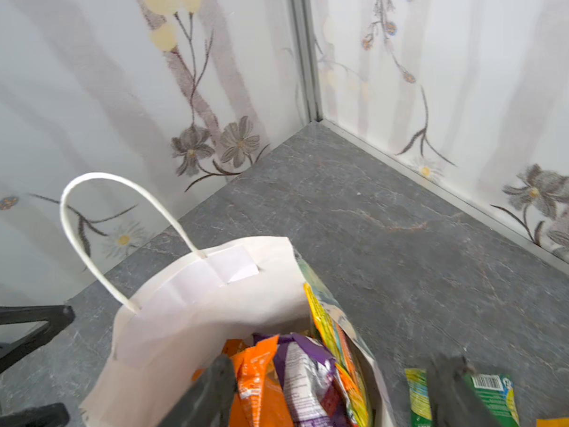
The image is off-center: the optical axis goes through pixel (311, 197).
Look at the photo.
the fingertips are the origin. camera axes are x right, y down, z forward. where is the purple snack packet, in cm? Answer: (-1.9, 8.9, 18.7)
